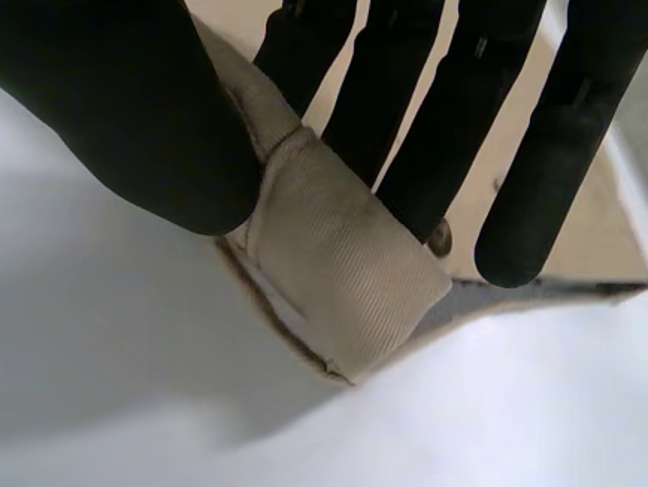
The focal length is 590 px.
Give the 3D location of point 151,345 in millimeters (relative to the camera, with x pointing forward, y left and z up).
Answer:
(154, 45, -27)

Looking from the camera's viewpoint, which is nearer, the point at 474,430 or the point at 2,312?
the point at 2,312

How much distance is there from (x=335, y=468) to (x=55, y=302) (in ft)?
0.308

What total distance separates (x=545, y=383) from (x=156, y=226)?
0.672 ft

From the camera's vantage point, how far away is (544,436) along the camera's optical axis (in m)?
0.259

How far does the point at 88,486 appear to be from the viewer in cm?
13.1

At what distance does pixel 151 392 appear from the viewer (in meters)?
0.149

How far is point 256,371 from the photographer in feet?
0.568

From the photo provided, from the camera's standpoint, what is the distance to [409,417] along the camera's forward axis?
0.208 m

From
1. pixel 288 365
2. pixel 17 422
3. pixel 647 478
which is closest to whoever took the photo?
pixel 17 422

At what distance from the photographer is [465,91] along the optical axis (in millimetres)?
133

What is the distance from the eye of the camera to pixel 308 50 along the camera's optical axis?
13.9cm

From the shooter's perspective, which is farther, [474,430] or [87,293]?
[474,430]

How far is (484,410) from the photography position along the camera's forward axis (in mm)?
238

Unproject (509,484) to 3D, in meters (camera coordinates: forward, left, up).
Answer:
(0.229, -0.074, -0.096)

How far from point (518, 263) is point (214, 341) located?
0.088 m

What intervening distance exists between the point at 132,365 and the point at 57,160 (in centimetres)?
5.9

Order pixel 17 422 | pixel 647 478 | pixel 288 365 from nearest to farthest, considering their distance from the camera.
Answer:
pixel 17 422 → pixel 288 365 → pixel 647 478

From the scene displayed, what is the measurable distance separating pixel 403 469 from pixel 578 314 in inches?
7.71

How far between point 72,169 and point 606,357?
0.312m

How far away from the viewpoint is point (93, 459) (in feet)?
0.440

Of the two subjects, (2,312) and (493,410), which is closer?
(2,312)

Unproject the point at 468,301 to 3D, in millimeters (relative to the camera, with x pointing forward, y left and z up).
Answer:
(264, -65, -26)
